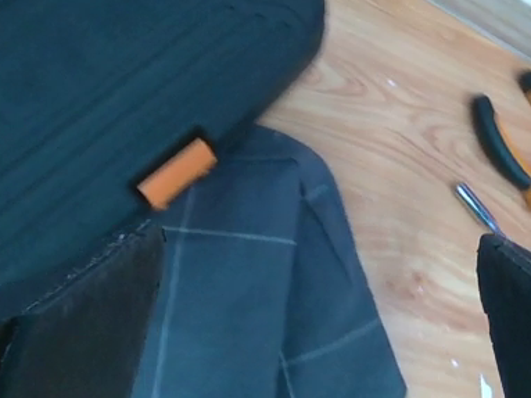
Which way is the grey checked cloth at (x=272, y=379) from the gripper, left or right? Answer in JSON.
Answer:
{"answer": "left"}
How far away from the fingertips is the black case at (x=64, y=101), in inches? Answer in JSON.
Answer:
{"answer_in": 5.7}
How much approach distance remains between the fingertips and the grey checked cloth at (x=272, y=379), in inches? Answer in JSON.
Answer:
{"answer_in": 0.6}
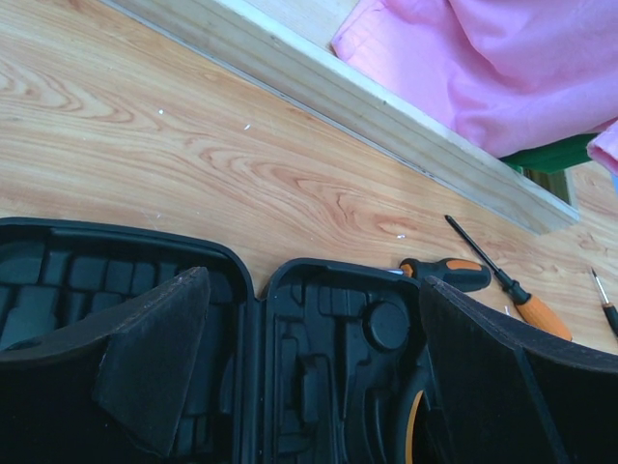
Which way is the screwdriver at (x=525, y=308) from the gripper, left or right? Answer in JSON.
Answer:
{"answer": "right"}
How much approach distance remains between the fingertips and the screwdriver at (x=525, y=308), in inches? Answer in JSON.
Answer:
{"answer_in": 4.5}
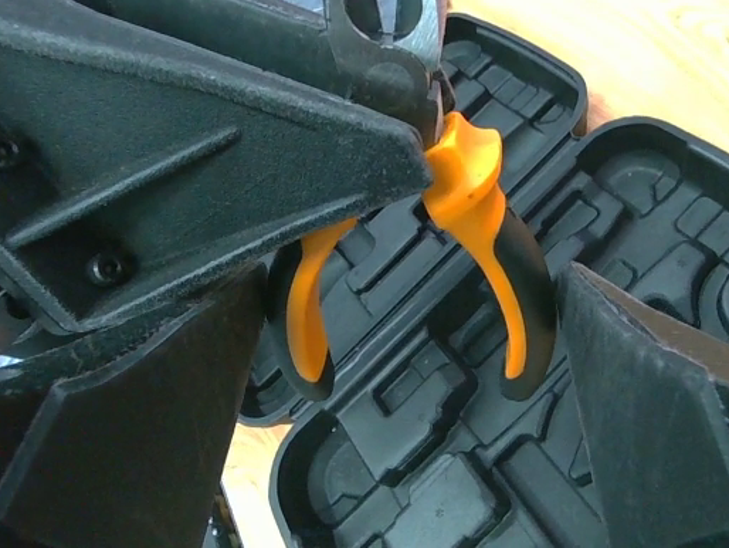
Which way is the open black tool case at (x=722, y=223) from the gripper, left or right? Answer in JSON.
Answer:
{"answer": "right"}
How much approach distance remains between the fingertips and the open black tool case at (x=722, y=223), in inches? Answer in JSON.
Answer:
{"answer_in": 2.8}
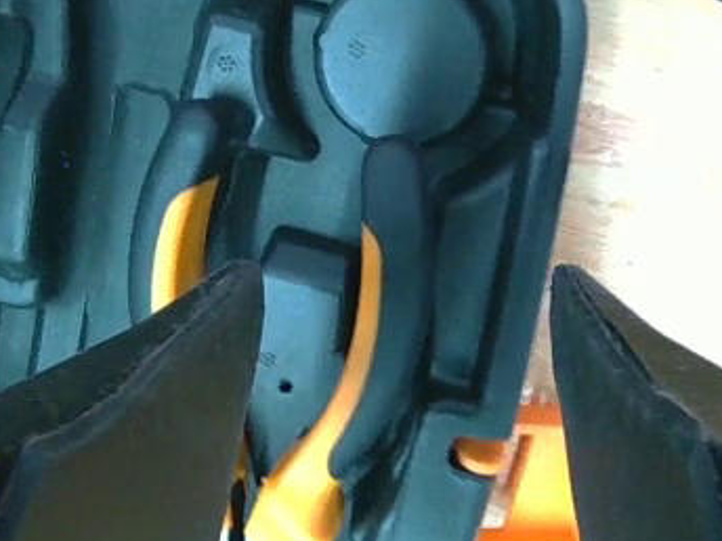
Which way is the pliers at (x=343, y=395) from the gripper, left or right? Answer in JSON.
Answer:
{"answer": "left"}
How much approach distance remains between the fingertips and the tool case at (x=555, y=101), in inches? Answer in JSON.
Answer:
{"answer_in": 1.1}
